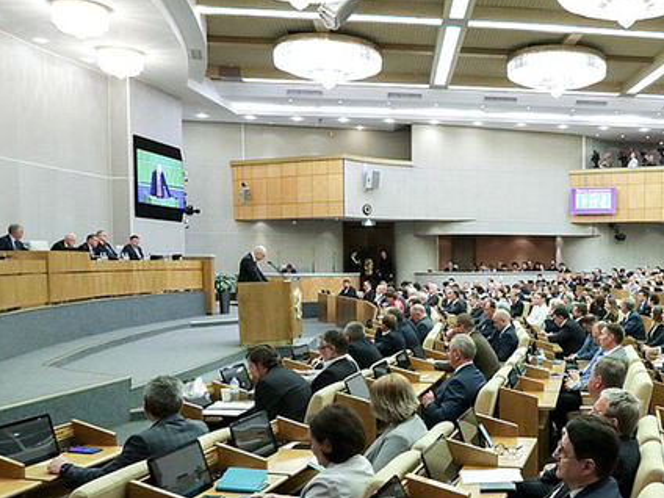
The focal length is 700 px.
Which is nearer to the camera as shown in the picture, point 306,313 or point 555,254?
point 306,313

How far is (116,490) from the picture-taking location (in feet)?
9.46

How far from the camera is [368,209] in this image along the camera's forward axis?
800 inches

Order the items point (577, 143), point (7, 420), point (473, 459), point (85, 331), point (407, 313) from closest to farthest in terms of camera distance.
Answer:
1. point (473, 459)
2. point (7, 420)
3. point (85, 331)
4. point (407, 313)
5. point (577, 143)

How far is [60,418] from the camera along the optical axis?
582cm

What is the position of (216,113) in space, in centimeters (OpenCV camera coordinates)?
(-304, -359, 1917)

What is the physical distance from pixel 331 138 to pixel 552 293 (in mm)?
9612

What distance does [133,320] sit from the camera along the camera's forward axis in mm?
11802

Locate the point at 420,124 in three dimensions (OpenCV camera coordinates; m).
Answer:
(2.69, -3.73, 21.25)

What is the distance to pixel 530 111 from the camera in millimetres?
19587

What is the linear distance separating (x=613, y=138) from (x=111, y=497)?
23.8 metres

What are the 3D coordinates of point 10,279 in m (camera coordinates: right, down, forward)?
(-3.75, 0.37, 8.45)

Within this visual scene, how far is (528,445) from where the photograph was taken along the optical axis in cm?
410

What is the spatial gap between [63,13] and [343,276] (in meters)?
11.0

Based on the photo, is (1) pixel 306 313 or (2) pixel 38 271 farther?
(1) pixel 306 313

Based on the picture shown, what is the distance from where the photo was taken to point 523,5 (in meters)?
10.9

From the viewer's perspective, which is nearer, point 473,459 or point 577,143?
point 473,459

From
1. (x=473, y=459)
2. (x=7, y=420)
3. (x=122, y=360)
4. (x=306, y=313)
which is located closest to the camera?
(x=473, y=459)

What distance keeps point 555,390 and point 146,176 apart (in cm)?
1140

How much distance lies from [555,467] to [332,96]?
14960 mm

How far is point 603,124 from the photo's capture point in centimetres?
2075

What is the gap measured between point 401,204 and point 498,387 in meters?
16.3

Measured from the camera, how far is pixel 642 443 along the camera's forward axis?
10.5 feet
